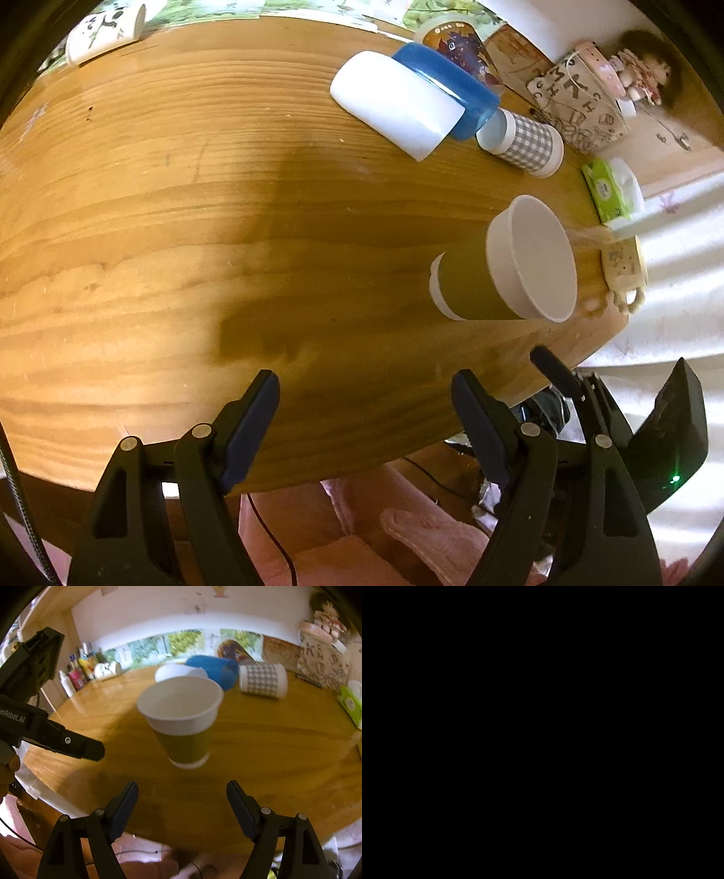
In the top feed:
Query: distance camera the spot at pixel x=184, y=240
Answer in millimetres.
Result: around 133 millimetres
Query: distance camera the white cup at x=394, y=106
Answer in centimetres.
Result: around 15.4 centimetres
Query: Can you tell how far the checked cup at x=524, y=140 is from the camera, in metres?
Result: around 0.210 metres
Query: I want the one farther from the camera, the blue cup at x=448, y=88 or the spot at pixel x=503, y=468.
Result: the blue cup at x=448, y=88
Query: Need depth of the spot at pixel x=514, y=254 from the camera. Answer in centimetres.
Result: around 11.1 centimetres
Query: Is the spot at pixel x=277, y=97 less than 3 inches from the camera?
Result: nope
